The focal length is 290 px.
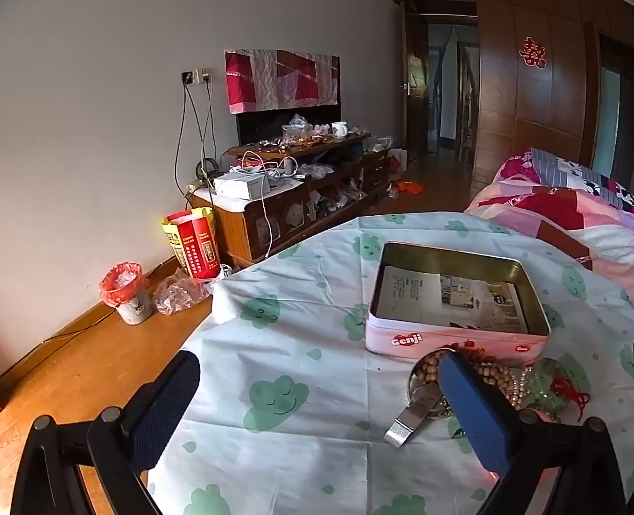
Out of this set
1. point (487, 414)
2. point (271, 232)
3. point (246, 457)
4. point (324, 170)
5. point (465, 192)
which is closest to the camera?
point (487, 414)

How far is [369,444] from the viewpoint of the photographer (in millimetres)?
185

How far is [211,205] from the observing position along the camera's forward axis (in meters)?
1.367

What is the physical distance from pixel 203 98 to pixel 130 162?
1.687ft

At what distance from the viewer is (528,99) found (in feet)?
6.431

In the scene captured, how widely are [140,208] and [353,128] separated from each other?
1366mm

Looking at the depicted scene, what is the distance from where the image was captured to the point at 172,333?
3.822ft

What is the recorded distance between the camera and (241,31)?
1264mm

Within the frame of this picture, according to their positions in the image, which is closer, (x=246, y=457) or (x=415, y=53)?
(x=246, y=457)

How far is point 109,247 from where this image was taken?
1144 mm

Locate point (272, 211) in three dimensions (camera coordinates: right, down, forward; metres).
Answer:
(-0.204, -0.213, 1.301)

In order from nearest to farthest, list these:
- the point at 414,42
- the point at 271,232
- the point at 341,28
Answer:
the point at 271,232 < the point at 341,28 < the point at 414,42

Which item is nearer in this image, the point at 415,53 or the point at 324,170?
the point at 324,170

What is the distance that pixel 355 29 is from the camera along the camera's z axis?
1.941 m

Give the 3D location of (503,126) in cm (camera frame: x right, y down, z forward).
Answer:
(193.5, -139.3, 232.0)

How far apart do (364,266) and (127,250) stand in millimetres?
1320

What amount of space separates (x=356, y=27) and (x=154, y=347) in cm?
281.2

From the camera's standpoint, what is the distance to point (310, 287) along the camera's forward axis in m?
0.360

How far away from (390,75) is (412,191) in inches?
55.53

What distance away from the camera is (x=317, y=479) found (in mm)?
161

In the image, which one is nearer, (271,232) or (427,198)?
(271,232)

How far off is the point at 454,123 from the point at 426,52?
1310mm

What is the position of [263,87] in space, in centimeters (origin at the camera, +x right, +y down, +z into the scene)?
(-29.3, -93.1, 135.6)
